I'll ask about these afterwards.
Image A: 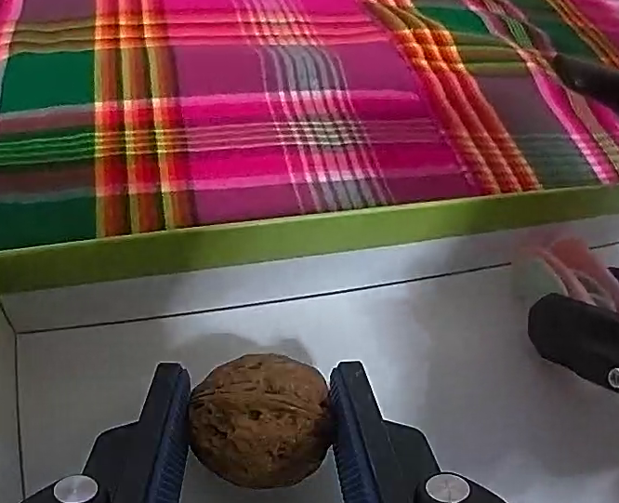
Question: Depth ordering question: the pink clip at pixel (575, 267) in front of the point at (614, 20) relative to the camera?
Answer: yep

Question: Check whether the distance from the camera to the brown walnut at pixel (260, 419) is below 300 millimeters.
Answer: yep

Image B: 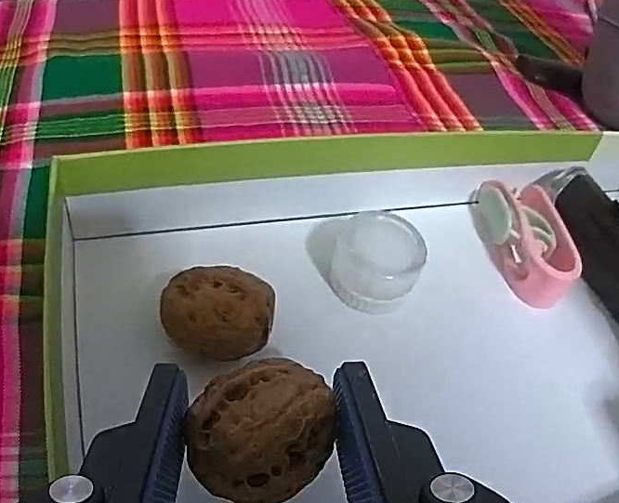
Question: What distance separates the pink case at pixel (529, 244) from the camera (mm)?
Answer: roughly 181 millimeters

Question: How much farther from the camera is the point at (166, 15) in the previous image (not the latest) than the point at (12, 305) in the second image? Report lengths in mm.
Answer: 73 millimeters

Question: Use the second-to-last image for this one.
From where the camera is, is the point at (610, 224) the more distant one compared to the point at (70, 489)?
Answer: yep

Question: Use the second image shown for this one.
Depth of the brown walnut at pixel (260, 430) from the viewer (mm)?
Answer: roughly 102 millimeters

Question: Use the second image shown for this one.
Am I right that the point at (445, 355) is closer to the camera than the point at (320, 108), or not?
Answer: yep

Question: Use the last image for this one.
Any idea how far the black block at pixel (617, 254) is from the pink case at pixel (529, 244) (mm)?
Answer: roughly 39 millimeters

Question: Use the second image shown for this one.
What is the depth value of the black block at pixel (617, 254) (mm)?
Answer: roughly 186 millimeters

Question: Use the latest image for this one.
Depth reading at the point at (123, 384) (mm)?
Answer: roughly 145 millimeters

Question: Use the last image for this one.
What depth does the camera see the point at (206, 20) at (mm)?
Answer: roughly 281 millimeters

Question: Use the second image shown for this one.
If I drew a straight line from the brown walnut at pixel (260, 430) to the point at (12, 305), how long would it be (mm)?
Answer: roughly 96 millimeters

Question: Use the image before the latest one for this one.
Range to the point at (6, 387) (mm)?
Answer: roughly 115 millimeters

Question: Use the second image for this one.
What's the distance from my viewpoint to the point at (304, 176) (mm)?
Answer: roughly 178 millimeters

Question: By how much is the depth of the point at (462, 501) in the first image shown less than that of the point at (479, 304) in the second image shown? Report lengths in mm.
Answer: 107 millimeters

